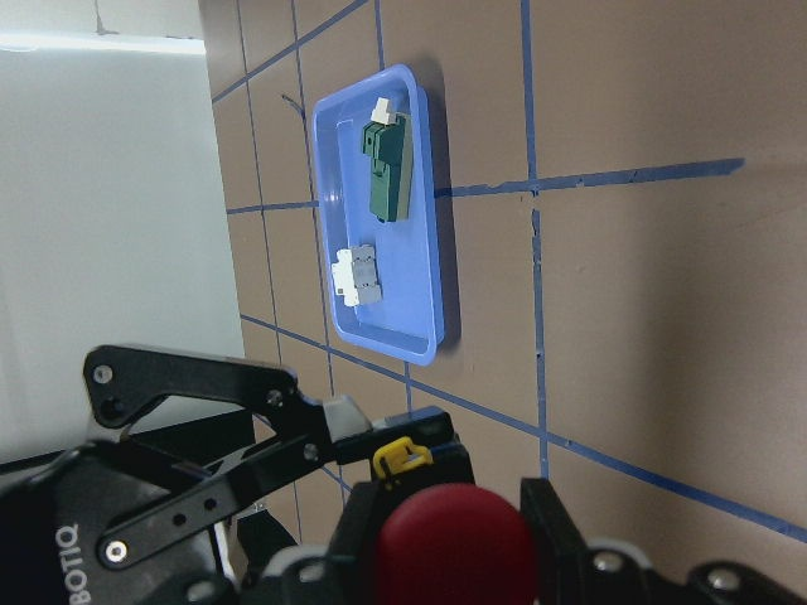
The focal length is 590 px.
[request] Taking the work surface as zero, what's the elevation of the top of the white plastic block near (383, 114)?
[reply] It reaches 4.4 centimetres.
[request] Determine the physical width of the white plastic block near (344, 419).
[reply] Probably around 1.3 centimetres.
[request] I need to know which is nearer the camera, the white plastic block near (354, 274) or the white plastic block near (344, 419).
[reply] The white plastic block near (344, 419) is nearer the lens.
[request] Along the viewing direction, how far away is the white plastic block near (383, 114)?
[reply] Depth: 61.6 centimetres.
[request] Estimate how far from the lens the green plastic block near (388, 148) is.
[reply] Maybe 63.1 centimetres.
